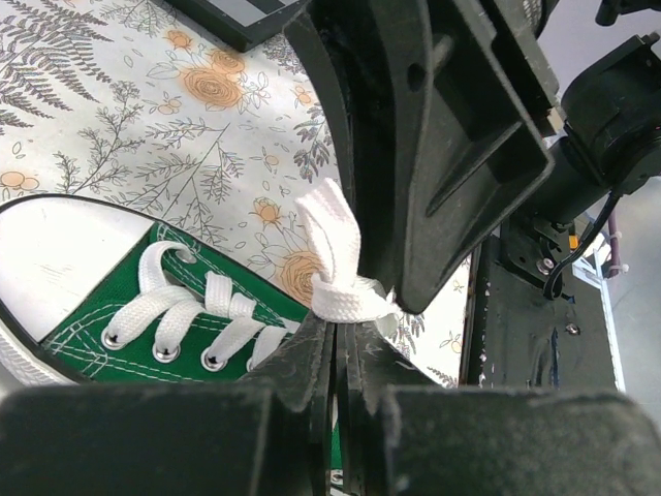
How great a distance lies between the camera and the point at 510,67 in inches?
6.33

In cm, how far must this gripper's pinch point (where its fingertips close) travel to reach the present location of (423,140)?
6.2

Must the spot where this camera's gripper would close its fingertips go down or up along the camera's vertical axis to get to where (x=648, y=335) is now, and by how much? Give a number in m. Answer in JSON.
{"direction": "down", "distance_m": 0.057}

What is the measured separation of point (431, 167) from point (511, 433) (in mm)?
134

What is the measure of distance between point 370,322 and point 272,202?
0.191 metres

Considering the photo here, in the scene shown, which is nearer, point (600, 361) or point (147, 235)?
point (147, 235)

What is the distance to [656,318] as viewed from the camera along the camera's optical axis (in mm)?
399

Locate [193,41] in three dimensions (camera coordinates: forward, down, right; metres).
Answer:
(0.358, -0.164, -0.109)

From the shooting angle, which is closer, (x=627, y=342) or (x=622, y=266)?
(x=627, y=342)

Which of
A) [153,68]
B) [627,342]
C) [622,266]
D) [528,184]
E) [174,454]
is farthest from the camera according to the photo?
[622,266]

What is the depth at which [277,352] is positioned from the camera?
0.095m

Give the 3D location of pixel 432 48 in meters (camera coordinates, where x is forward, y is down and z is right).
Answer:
(0.139, -0.063, 0.032)

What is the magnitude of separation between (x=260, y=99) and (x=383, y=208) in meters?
0.225

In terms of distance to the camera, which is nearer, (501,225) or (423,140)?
(423,140)

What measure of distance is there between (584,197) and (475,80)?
0.270 meters

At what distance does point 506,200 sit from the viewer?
167mm

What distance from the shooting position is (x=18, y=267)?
0.165m

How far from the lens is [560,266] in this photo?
0.357 meters

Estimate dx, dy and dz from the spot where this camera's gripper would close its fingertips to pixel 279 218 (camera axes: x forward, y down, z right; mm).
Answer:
(139, -39, -36)

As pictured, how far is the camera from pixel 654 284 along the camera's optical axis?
1.424 feet

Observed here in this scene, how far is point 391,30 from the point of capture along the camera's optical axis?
139 mm

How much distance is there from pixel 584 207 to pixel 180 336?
0.355 metres

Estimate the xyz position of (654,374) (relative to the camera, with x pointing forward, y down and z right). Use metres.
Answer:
(0.350, 0.104, 0.266)

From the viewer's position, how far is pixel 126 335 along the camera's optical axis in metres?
0.160

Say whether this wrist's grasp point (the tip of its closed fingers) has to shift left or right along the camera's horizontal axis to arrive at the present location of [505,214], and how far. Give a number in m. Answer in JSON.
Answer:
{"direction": "right", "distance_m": 0.063}

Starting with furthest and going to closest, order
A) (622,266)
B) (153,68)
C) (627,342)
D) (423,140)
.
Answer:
(622,266)
(627,342)
(153,68)
(423,140)

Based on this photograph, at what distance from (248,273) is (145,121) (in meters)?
0.140
